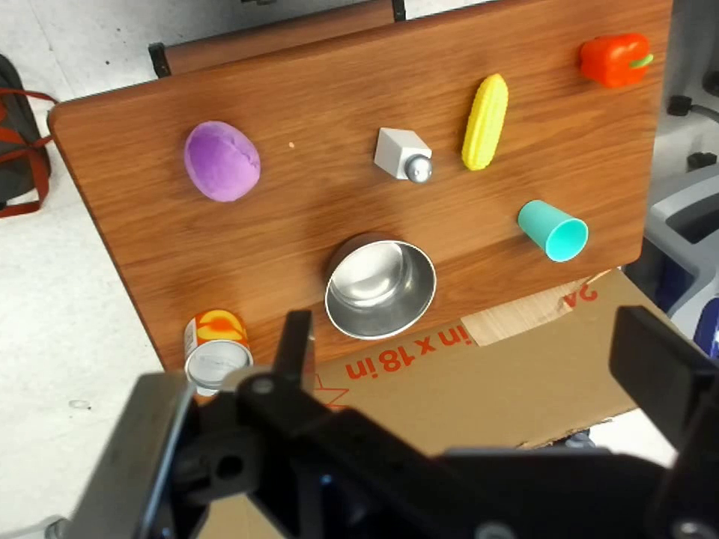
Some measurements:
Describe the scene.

A wooden tabletop is seen from above, holding a purple oval object, a white shaker-like item with a silver knob, a yellow corn cob, a red pepper, a teal cup, a metal bowl and a can. A piece of cardboard with red printing lies along the table's lower edge. Dark gripper parts fill the bottom of the view, and a pale floor shows around the table.

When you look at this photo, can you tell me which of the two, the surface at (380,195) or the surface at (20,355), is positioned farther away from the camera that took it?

surface at (20,355)

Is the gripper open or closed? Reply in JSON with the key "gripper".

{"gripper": "open"}

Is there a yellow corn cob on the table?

Yes, there is.

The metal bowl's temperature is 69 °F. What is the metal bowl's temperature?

69 °F

